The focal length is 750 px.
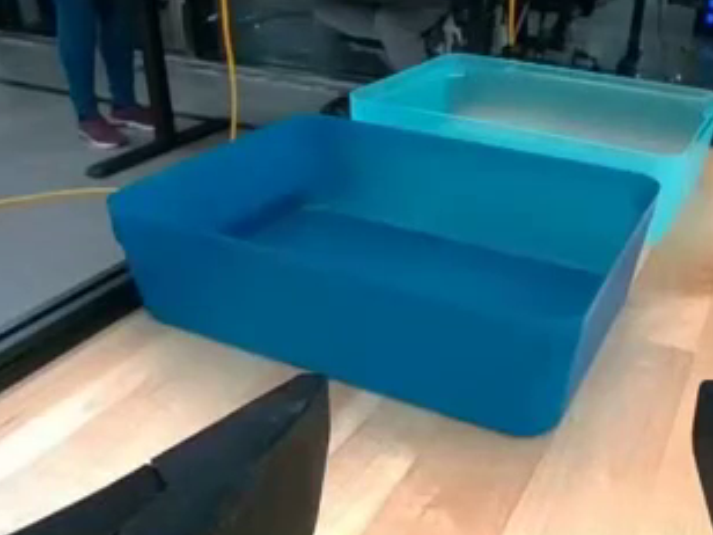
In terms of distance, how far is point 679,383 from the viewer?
1.175ft

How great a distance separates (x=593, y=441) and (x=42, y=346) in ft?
0.887

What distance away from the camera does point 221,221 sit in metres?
0.483

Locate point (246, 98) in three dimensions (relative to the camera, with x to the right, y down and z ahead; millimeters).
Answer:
(-456, -717, 3291)

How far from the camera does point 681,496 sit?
291mm

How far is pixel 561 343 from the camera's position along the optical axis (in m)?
0.291

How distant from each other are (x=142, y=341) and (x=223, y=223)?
0.109 m

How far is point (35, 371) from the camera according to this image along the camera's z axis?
0.382 meters

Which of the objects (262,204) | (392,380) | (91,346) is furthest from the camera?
(262,204)

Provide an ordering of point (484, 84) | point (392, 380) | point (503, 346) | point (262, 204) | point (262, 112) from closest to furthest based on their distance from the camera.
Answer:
point (503, 346) < point (392, 380) < point (262, 204) < point (484, 84) < point (262, 112)

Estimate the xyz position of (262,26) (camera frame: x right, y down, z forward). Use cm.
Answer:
(-40.5, -107.0, 343.6)

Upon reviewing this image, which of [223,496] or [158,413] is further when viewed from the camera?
[158,413]

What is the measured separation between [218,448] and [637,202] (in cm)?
39.5

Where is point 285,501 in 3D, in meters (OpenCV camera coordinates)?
(-0.008, 0.027, 0.088)

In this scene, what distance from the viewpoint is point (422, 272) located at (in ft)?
1.520

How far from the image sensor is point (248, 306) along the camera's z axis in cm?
37.1

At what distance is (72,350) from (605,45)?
2.534 m

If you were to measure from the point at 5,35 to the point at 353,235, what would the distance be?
4.309 m

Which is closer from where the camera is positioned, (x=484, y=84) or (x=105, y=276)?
(x=105, y=276)

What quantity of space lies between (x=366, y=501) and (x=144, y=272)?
0.585 feet

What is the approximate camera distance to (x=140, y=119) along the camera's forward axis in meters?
2.969

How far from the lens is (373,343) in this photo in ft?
1.111

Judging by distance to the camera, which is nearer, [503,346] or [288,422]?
[288,422]
